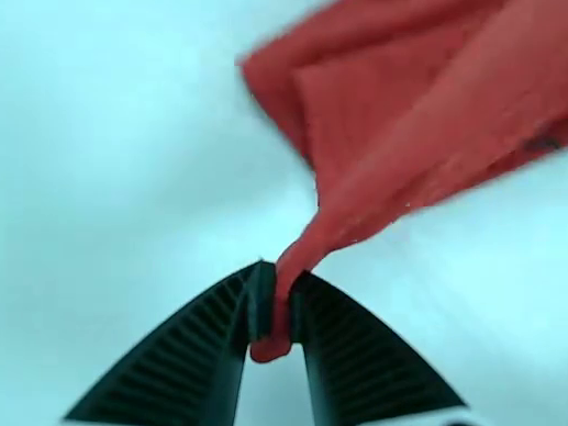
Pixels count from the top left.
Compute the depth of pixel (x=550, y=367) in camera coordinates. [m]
Looks like 0.245 meters.
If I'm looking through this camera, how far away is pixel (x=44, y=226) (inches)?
Approximately 10.5 inches.
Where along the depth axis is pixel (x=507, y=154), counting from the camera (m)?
The depth is 0.206 meters.
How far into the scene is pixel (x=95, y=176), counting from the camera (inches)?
The depth is 9.9 inches.
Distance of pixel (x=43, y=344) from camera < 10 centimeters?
nope
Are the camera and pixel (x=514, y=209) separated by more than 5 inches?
yep
